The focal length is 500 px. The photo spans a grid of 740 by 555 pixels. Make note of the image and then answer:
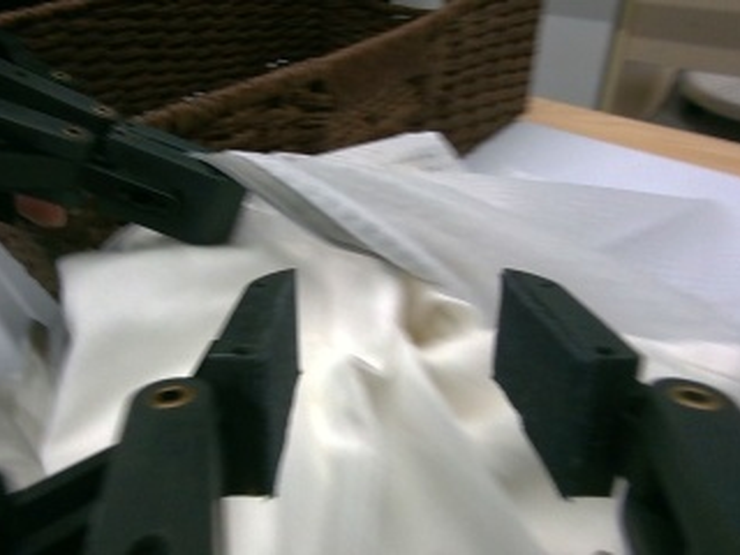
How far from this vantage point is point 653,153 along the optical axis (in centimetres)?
40.5

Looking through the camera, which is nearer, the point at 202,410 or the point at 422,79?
the point at 202,410

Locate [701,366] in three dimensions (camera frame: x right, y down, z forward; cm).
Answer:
(14.6, 3.9, 22.5)

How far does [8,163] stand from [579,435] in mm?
149

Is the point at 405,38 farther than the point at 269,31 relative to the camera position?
No

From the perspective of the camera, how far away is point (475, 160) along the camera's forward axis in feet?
1.250

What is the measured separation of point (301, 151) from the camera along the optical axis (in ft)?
0.861

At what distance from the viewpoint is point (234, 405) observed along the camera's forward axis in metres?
0.071

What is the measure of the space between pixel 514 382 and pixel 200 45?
1.542ft

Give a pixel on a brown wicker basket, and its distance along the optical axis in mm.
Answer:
(352,70), 260 mm

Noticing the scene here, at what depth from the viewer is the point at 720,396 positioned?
0.067 metres

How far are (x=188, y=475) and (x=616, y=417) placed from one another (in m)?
0.057

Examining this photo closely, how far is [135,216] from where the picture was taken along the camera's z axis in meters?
0.153

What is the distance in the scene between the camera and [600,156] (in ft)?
1.225

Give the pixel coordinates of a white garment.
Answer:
(375, 382)

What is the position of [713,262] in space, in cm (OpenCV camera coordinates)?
(18.6, -0.8, 27.7)

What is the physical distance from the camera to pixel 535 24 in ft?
1.245

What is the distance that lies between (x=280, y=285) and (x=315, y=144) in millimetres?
185

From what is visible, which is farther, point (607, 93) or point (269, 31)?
point (607, 93)
